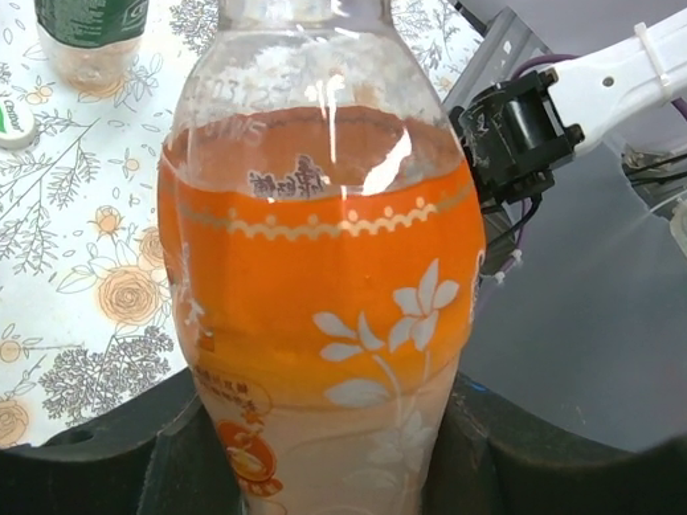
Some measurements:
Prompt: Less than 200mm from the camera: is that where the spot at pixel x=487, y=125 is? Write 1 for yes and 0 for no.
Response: 0

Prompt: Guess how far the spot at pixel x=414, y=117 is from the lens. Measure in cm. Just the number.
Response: 7.7

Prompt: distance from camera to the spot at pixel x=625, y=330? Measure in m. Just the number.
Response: 0.590

